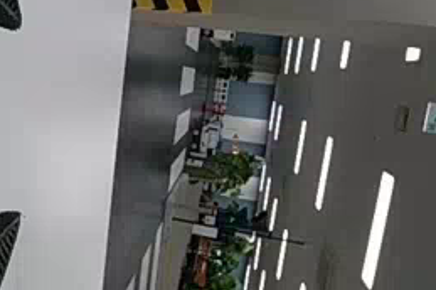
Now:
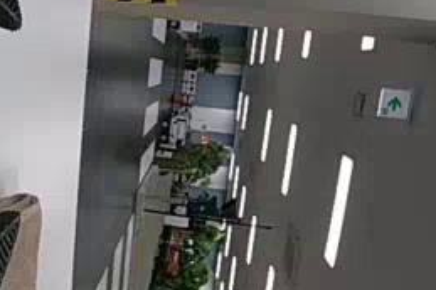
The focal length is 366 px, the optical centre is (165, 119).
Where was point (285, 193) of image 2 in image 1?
[319, 208]
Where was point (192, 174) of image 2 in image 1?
[222, 184]
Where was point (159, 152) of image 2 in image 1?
[189, 160]
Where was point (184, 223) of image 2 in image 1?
[212, 233]
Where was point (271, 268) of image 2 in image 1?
[303, 286]
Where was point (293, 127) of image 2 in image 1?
[329, 140]
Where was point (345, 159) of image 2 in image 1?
[386, 176]
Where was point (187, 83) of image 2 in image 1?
[219, 92]
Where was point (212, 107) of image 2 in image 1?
[245, 116]
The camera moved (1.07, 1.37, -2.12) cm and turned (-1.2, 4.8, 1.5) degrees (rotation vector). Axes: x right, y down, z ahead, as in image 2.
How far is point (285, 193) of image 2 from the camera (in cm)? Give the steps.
Same point in image 1: (319, 208)
Lens distortion: small
Corrected for the turn = (319, 208) rotated by (1.2, -4.8, -1.5) degrees = (286, 194)
Disparity in x = 286 - 285 = 1 px, too small to triangulate
Depth ≈ 650.1 cm
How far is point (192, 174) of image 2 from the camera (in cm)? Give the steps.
Same point in image 1: (222, 184)
Lens distortion: small
Corrected for the turn = (222, 184) rotated by (1.2, -4.8, -1.5) degrees = (192, 174)
Disparity in x = 192 - 192 = 0 px, too small to triangulate
Depth ≈ 924.5 cm
